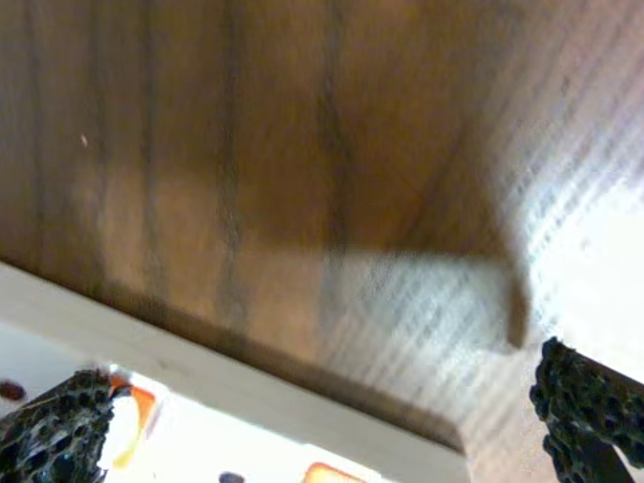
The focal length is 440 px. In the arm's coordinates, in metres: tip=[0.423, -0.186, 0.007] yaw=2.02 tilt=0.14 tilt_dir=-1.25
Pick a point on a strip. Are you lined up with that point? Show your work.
Strip: at (212, 416)
Going straight down, the gripper lands at: (310, 353)
Gap right in the picture: about -0.020 m
Gap up in the picture: about -0.005 m
Picture right, in the arm's axes = (cos(yaw), sin(yaw)) = (cos(2.02), sin(2.02)) = (-0.434, 0.901)
Picture up, in the arm's axes = (-sin(yaw), cos(yaw)) = (-0.901, -0.434)
Move = gap right * picture right + gap up * picture up = -0.020 * (-0.434, 0.901) + (-0.005) * (-0.901, -0.434) = (0.013, -0.016) m
Target = tip + move = (0.423, -0.186) + (0.013, -0.016) = (0.436, -0.202) m
Length of the move = sqrt(0.013^2 + (-0.016)^2) = 0.021 m
Lined up (within 0.02 m)? 0.021 >= 0.02, so no
